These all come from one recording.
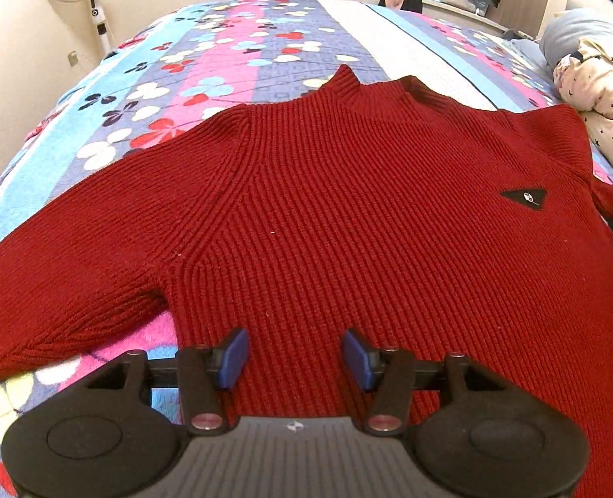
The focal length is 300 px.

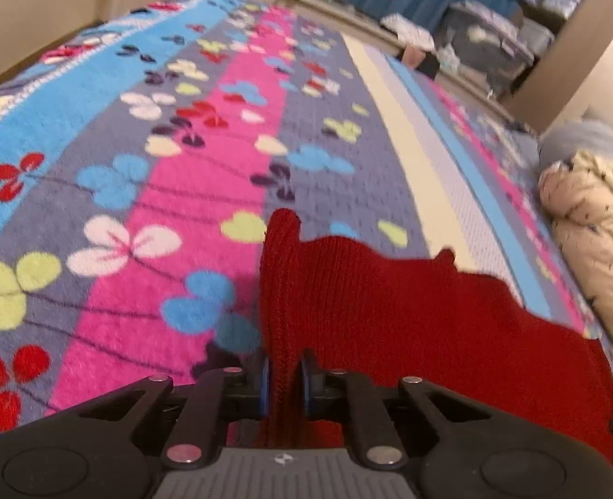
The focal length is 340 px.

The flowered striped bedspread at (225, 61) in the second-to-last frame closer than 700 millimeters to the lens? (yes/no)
Yes.
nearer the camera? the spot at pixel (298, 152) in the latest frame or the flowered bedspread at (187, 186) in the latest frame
flowered bedspread at (187, 186) in the latest frame
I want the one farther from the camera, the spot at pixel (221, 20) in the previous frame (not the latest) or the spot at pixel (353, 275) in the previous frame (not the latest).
spot at pixel (221, 20) in the previous frame (not the latest)
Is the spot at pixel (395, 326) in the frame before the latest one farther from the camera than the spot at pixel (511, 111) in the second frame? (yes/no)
No.
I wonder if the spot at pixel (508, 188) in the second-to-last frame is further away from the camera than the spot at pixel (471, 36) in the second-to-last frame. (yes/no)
No.
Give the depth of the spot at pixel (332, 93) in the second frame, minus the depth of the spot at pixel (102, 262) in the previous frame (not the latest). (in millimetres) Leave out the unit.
477
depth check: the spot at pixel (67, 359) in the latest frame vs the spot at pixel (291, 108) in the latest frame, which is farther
spot at pixel (291, 108) in the latest frame
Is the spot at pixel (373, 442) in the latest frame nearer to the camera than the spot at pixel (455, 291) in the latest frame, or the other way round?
spot at pixel (373, 442) in the latest frame
